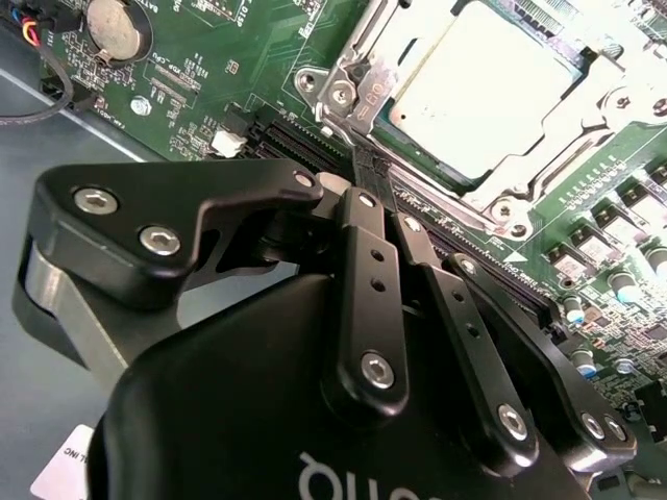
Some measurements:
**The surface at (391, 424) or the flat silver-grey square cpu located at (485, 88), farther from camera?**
flat silver-grey square cpu located at (485, 88)

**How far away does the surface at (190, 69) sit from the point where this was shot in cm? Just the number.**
15

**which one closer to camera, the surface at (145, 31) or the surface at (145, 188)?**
surface at (145, 188)

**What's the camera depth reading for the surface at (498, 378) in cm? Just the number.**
8

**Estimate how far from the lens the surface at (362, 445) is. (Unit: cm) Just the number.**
6

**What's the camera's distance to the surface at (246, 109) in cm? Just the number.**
16

